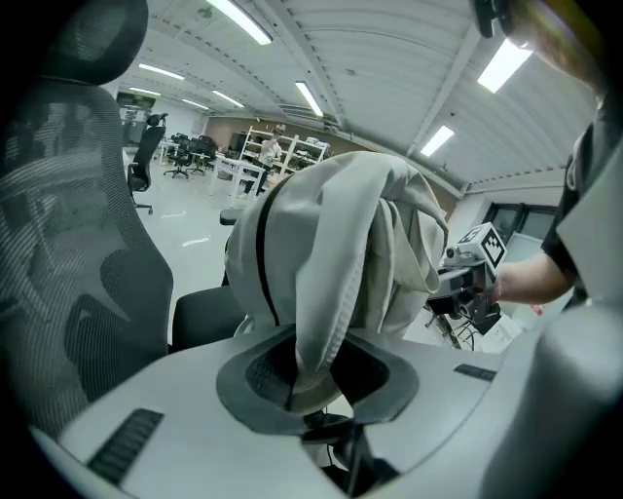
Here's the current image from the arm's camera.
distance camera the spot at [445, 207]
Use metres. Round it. 3.14 m
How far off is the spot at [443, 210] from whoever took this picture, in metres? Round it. 3.19 m
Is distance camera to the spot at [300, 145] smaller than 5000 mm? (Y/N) Y
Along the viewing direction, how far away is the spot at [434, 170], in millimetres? 2875 mm
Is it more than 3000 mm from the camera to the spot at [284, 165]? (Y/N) Y
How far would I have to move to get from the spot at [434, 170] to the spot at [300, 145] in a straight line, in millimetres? 3754 mm
